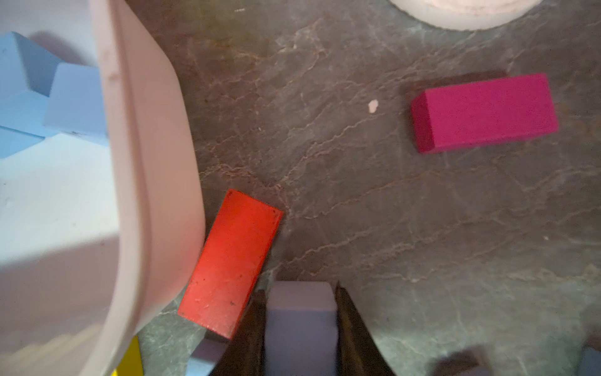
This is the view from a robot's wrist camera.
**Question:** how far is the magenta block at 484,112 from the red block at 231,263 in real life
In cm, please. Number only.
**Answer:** 14.1

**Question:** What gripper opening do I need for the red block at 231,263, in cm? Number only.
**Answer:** 2.9

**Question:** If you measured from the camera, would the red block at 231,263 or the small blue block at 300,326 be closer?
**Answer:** small blue block

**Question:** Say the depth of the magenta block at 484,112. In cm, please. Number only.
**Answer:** 10.3

